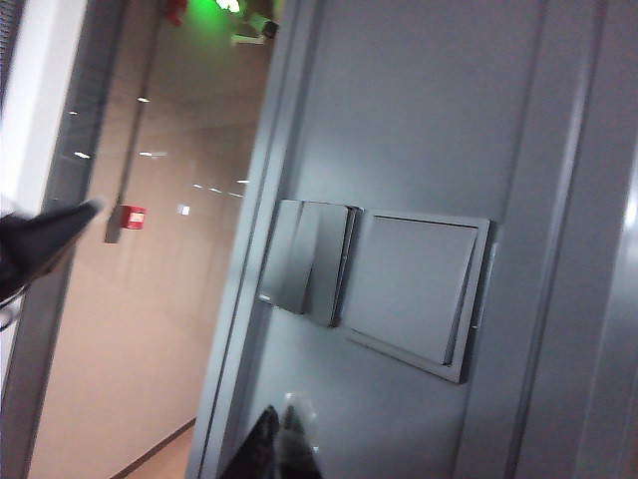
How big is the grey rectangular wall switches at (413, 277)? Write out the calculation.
Actual size ≈ 8.6 cm
Edge pixels: (398, 358), (426, 217)
Apparent size = √((426 - 398)² + (358 - 217)²) = 144 px
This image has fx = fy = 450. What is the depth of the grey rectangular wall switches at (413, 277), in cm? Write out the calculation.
Distance from the camera = focal length × actual size / apparent size = 450 × 8.6 / 144 = 26.9 cm
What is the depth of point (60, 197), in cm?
129.6
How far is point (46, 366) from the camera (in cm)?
122.6
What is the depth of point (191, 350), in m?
2.27
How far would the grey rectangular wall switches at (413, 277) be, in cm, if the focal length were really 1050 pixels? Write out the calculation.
Distance from the camera = focal length × actual size / apparent size = 1050 × 8.6 / 144 = 62.7 cm
